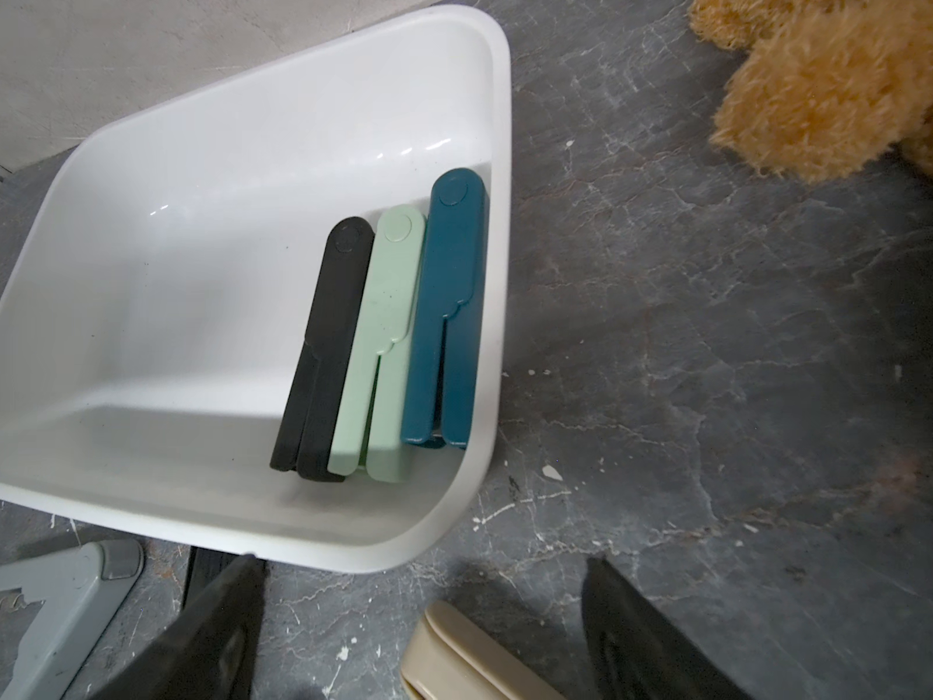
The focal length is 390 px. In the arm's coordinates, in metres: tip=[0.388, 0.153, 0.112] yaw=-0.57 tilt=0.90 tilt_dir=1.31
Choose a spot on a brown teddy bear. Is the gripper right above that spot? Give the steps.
Brown teddy bear: pixel (857, 76)
Spot straight below the gripper: (504, 548)
Offset right in the image ≈ 0.133 m
Offset up in the image ≈ 0.133 m
Image right, in the arm's axes = (cos(yaw), sin(yaw)) = (cos(-0.57), sin(-0.57)) = (0.842, -0.540)
Image up, in the arm's axes = (-sin(yaw), cos(yaw)) = (0.540, 0.842)
Move = offset right × image right + offset up × image up = 0.133 × (0.842, -0.540) + 0.133 × (0.540, 0.842) = (0.184, 0.040) m
Target = tip + move = (0.388, 0.153) + (0.184, 0.040) = (0.572, 0.193) m
Length of the move = √(0.184² + 0.040²) = 0.188 m
Lined up (within 0.02 m)? 0.188 ≥ 0.02, so no
